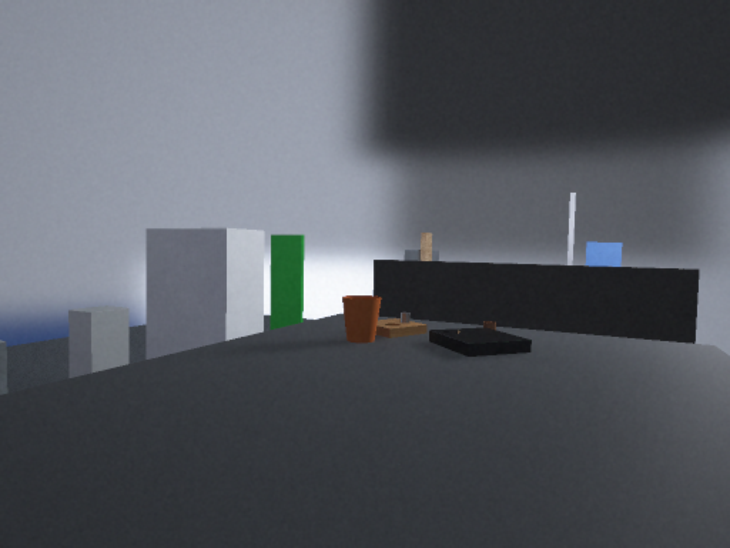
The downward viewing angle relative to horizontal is 3°.
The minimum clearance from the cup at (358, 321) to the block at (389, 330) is 4cm.
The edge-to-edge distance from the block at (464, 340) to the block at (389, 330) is 8cm.
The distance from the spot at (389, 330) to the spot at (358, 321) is 11cm.
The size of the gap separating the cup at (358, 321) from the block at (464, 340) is 12cm.
